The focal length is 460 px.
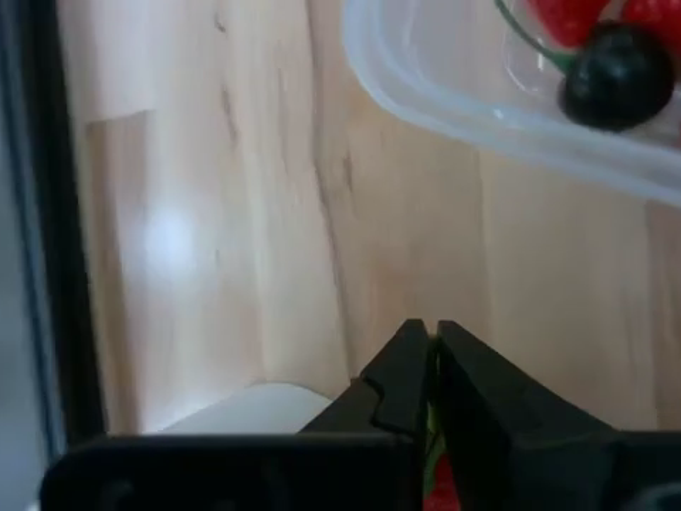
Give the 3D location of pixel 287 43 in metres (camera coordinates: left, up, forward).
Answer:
(0.018, 0.073, 0.161)

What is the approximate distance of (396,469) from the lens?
35 millimetres

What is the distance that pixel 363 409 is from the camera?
0.210 ft

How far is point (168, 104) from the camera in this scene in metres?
0.19

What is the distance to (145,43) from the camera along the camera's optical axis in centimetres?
18.8

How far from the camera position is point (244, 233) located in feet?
0.59

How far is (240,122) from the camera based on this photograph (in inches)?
6.82

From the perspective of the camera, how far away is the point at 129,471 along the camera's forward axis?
0.122 ft

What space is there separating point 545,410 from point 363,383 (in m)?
0.03

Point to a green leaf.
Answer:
(430, 476)

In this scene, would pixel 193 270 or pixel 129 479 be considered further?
pixel 193 270

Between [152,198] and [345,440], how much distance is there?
0.18 m

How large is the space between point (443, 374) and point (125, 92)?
174 millimetres

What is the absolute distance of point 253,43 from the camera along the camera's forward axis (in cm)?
16.5

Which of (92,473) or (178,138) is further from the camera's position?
(178,138)

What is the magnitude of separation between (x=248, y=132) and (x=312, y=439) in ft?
0.50

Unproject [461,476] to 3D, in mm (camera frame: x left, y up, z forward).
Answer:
(-21, -39, 78)
